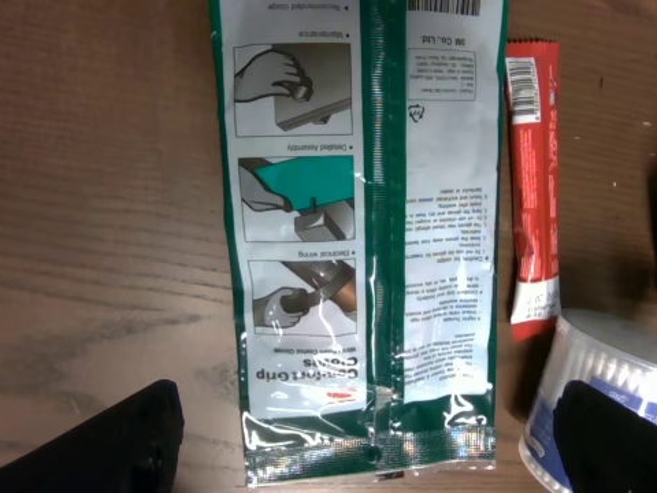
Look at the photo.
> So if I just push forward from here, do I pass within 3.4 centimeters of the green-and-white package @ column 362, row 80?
No
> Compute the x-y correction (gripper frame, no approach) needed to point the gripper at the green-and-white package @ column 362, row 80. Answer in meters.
0.002 meters left, 0.052 meters up
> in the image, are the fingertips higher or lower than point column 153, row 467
Higher
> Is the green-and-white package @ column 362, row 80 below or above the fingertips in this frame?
Above
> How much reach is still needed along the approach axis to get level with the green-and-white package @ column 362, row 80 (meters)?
Around 0.136 meters
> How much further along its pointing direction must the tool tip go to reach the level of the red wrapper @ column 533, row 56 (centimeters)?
Around 16.9 centimeters
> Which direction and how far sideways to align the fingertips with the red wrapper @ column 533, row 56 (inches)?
3.3 inches right
